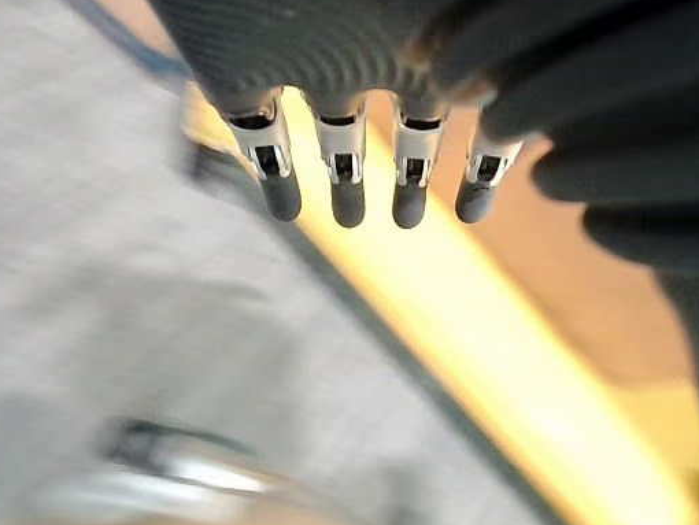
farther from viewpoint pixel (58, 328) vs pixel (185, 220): pixel (185, 220)
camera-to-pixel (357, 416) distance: 583 mm
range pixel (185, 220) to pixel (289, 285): 167 mm
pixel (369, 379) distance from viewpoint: 610 mm
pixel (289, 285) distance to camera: 619 mm
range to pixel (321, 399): 575 mm
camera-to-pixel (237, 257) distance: 608 mm
